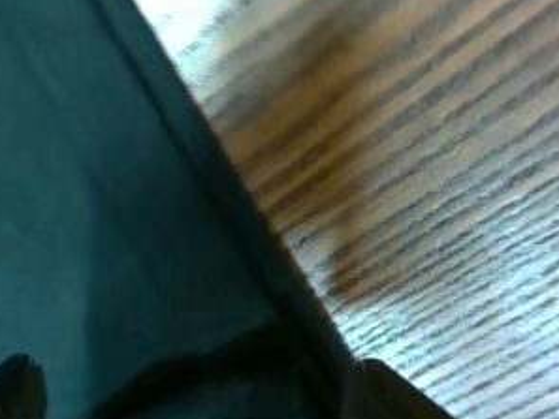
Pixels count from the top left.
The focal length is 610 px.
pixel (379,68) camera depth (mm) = 100
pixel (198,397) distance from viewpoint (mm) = 121
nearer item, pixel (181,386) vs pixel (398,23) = pixel (398,23)
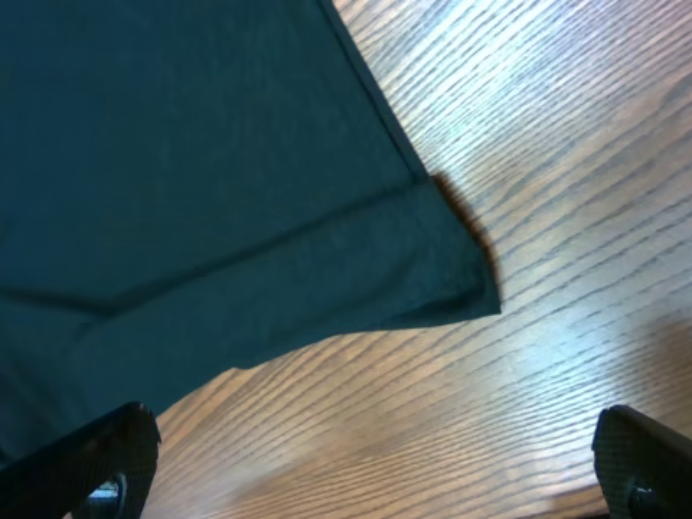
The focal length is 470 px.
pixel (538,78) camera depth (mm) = 210
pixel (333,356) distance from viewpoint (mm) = 317
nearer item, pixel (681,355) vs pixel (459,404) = pixel (681,355)
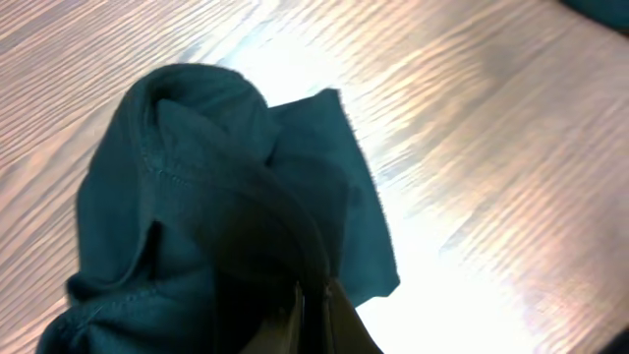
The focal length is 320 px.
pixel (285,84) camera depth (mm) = 299
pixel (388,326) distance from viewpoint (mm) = 310
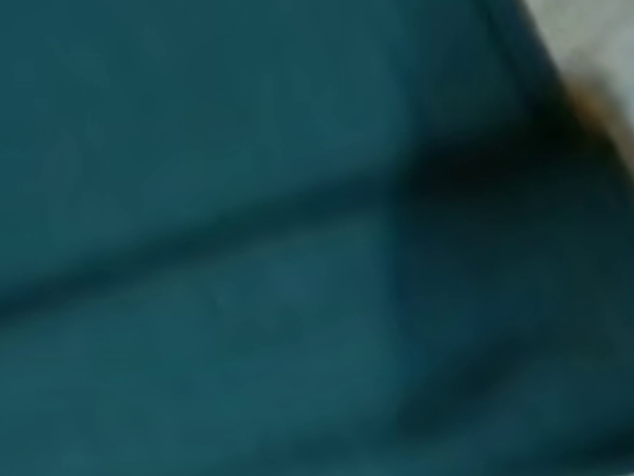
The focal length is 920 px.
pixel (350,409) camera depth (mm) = 206
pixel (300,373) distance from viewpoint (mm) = 204
